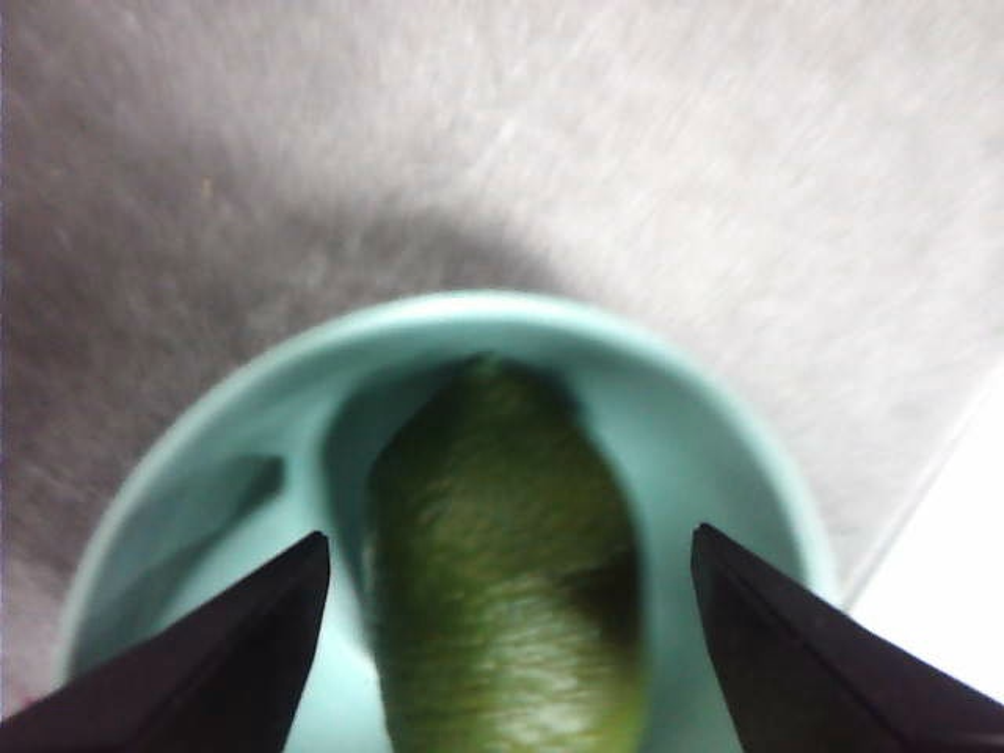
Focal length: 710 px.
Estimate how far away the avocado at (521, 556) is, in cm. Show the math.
Real size ≈ 4.6 cm
Edges: (372, 562), (636, 552)
Size in the image = √((636 - 372)² + (562 - 552)²) = 264 px
Distance = focal length × real size / size in the image = 710 × 4.6 / 264 = 12.4 cm
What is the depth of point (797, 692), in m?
0.086
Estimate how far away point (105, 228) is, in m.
0.147
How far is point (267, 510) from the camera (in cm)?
14.4
